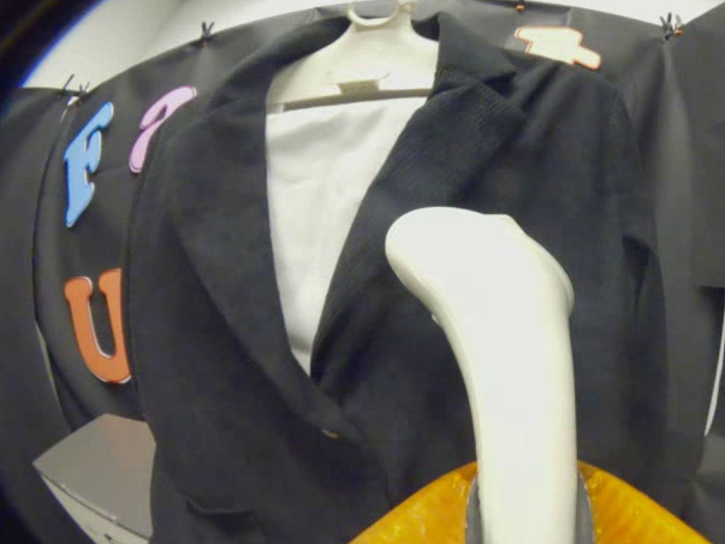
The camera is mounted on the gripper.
in the picture how much farther away the spot at x=512, y=167 is than the spot at x=439, y=498
(in millimetres) No need to be exact. Digits only.

116

From this vantage point, how far off is the spot at x=483, y=140 in millimetres? No need to be exact. Digits only.

217

If I'm looking through this camera, how far away is the spot at x=438, y=396 in millimetres? No need to be exact. Digits only.

213

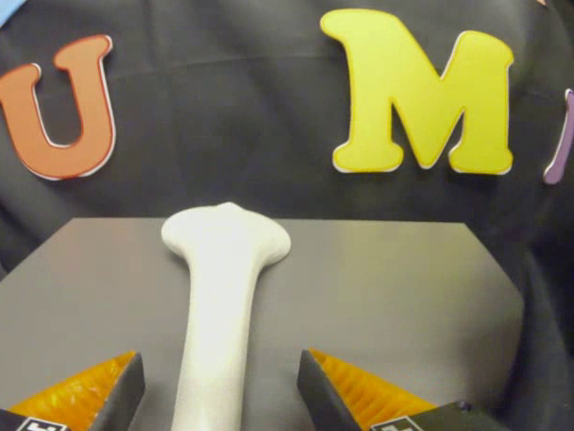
in the picture how much farther away the spot at x=436, y=148 is than the spot at x=91, y=255
(in millimetres) No need to be exact. Digits only.

196

From this vantage point, how far off is the spot at x=350, y=241 in millimetres? No need to be exact. Digits only.

299

If I'm looking through this camera, how far away is the spot at x=370, y=183 in millimetres? No need to be exact. Digits only.

492

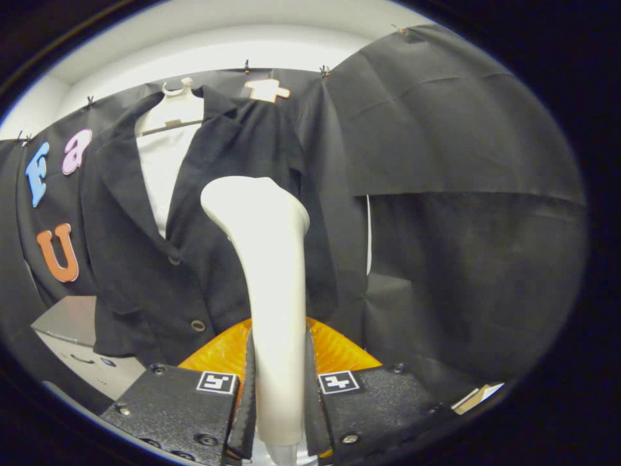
in the picture how much farther away the spot at x=376, y=155 is than the spot at x=455, y=251
(in millimetres) No need to be exact. Digits only.

154

From this vantage point, how far off is the spot at x=132, y=355 in millimetres? No need to be exact. Digits only.

211

If I'm looking through this camera, how far away is the spot at x=187, y=227 in millimetres? No need to be exact. Digits only.

265

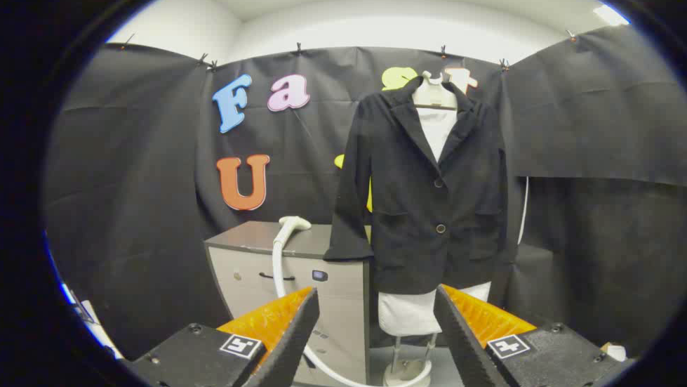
From this vantage point, how far off is the spot at x=361, y=108 in millimetres? No need to be exact. Digits only.

603

If I'm looking through this camera, how far away is the spot at x=525, y=284 in millimetres? No need to be exact. Digits only.

824

